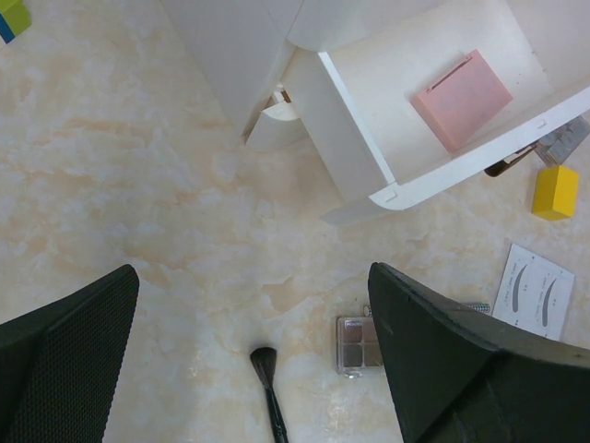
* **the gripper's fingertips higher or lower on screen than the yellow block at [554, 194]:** lower
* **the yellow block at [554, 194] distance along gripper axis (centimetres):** 20.1
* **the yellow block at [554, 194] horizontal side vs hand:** right
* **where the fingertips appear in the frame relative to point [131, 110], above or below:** below
